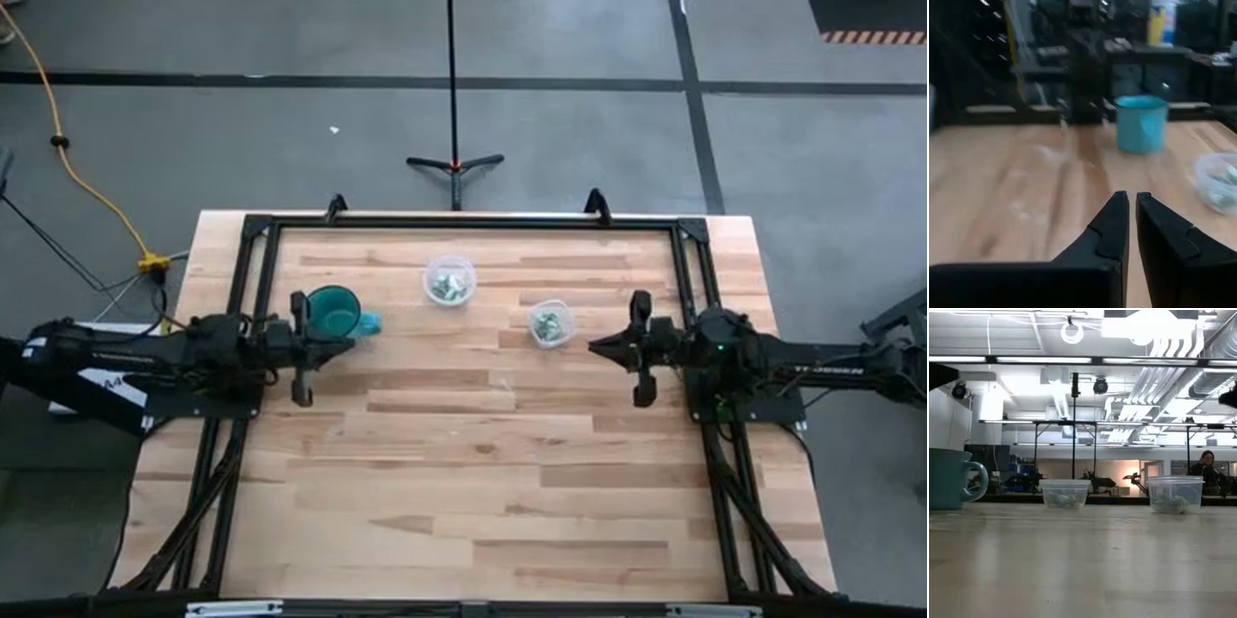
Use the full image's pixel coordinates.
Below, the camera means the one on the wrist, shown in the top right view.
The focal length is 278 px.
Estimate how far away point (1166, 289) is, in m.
0.069
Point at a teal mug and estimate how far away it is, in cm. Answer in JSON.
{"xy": [1140, 123], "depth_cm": 51.9}
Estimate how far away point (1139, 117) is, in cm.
51.5
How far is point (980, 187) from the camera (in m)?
0.442
